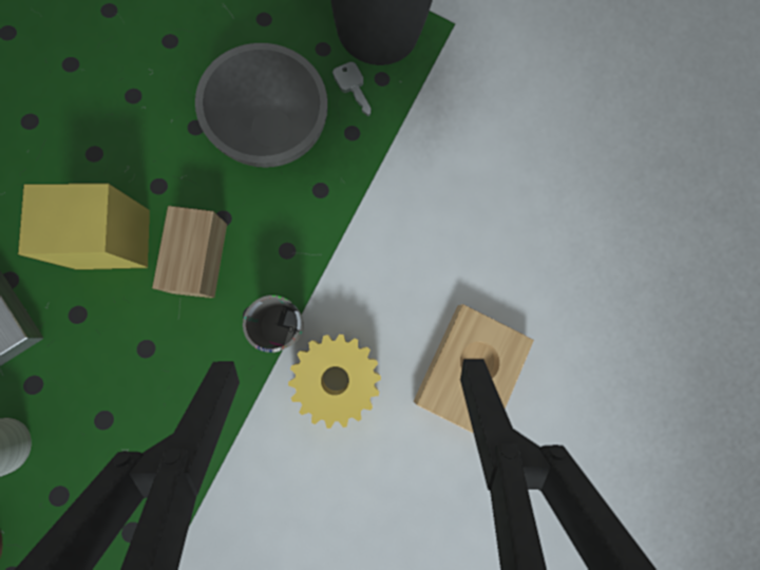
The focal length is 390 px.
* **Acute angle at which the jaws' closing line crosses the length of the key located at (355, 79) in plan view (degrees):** 63 degrees
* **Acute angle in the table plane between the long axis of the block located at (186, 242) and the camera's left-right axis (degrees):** 84 degrees
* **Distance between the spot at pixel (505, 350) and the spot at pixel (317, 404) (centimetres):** 13 centimeters
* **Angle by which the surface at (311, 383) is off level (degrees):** 0 degrees
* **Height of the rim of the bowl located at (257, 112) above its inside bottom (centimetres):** 3 centimeters
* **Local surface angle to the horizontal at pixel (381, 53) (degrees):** 83 degrees
